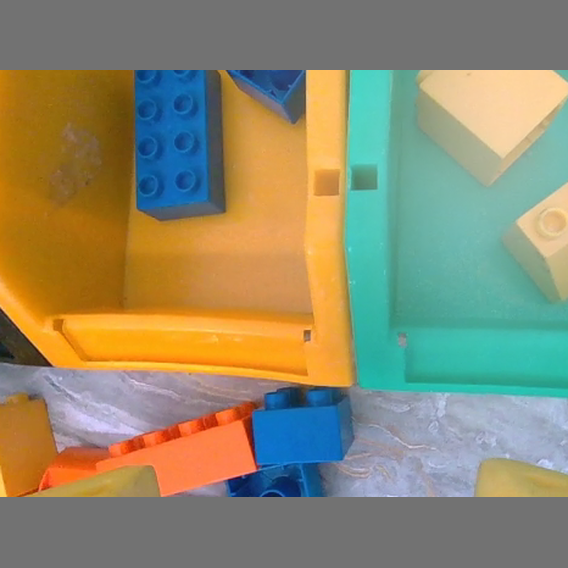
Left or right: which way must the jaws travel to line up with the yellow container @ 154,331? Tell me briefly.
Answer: For the yellow container @ 154,331, it's left.
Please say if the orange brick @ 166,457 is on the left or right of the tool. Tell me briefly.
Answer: left
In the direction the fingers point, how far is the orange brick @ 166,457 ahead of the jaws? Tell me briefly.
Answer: Roughly 66 mm.
